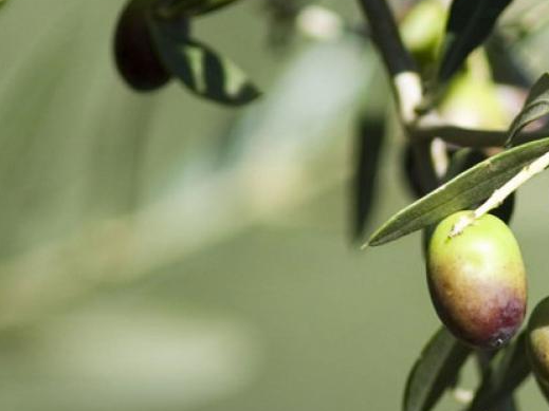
What is the length of the ripening olive at (477, 280) at its widest or tallest, whichever is longer? Answer: approx. 22 mm
Width across the ripening olive at (477, 280), please. Answer: approx. 15 mm
